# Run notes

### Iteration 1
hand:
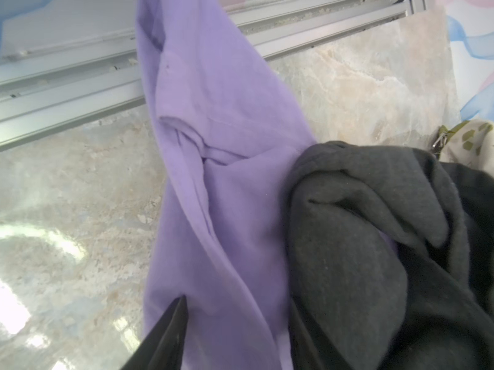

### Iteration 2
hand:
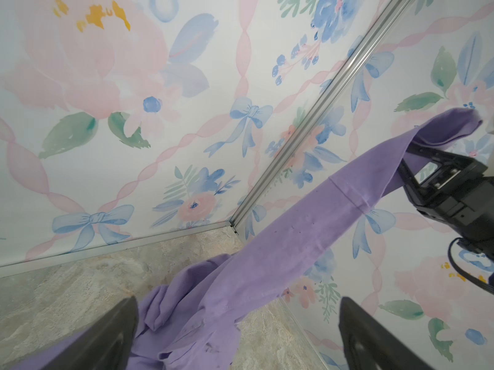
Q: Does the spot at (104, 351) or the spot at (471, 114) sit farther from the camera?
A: spot at (471, 114)
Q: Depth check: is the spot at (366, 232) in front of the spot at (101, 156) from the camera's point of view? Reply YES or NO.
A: NO
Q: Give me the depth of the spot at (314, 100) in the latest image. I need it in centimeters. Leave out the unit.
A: 64.6
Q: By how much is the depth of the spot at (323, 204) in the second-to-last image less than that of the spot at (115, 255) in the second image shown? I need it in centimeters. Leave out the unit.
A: 35.8
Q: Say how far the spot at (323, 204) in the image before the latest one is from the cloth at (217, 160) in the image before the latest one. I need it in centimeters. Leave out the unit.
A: 5.6
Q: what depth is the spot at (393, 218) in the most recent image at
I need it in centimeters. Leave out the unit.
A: 56.0
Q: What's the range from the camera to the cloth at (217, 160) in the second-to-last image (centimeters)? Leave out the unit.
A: 11.1
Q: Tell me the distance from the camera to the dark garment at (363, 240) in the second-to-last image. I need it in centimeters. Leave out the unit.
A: 10.0
